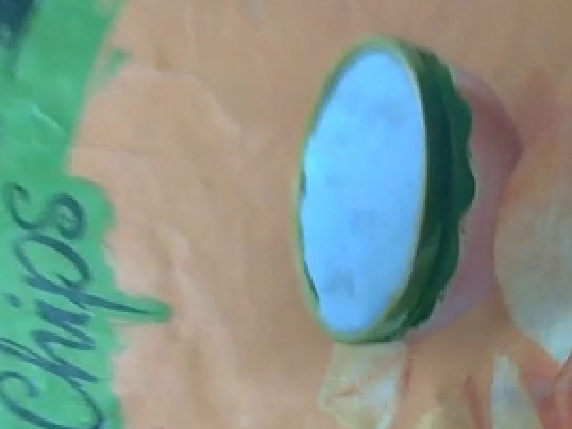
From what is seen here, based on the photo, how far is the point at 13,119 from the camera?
0.114 meters

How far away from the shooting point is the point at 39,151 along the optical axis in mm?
114

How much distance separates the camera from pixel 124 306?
0.390ft

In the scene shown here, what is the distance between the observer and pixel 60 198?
116 mm

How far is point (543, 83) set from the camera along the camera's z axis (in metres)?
0.126

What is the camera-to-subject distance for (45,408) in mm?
126

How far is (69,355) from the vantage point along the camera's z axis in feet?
0.401
